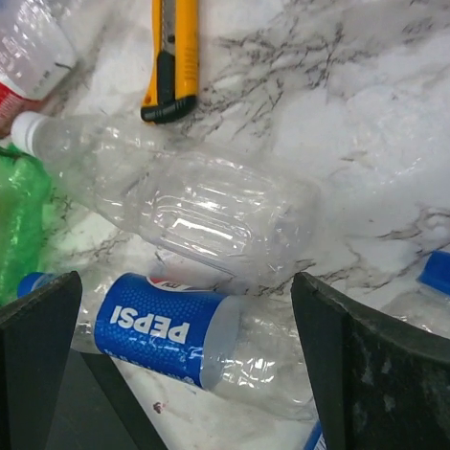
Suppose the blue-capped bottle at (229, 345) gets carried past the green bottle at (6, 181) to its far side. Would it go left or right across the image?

Left

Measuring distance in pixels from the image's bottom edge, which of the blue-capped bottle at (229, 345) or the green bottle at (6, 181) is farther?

The green bottle

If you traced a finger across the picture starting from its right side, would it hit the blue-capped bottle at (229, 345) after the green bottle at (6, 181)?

No

